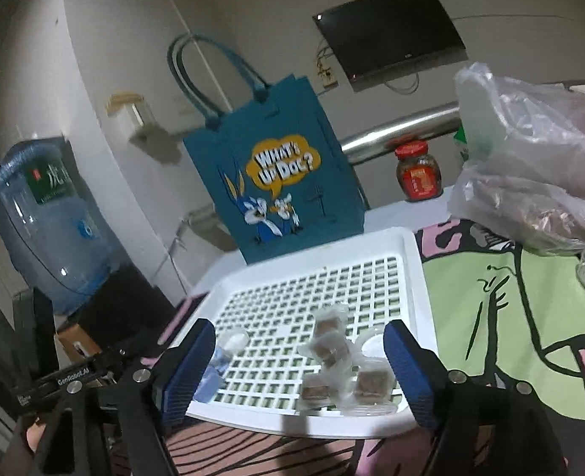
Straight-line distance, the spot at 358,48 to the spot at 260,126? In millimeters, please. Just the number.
1190
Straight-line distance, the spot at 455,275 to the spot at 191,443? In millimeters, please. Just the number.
334
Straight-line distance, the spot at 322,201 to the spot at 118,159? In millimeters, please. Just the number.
479
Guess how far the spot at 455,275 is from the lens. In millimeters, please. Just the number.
241
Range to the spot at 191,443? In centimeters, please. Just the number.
19.0
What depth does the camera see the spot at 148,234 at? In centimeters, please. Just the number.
55.9
